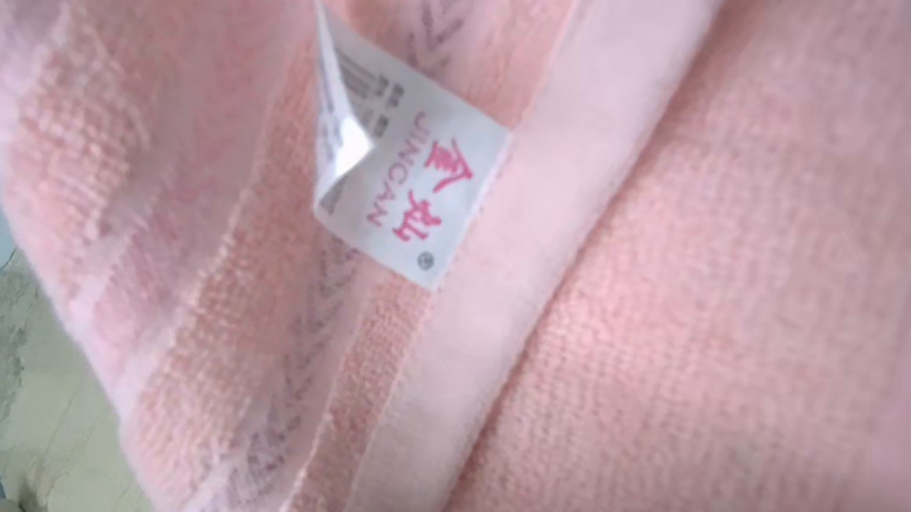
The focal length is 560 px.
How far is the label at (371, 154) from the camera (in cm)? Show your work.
True span: about 2.5 cm
Edge pixels: (324, 225), (424, 76)
Span in the image = sqrt((424 - 324)^2 + (225 - 76)^2) = 179 px
Distance = focal length * true span / span in the image = 560 * 2.5 / 179 = 7.8 cm
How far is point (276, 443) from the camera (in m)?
0.091
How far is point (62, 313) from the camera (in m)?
0.084
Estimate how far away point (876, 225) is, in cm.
6.9
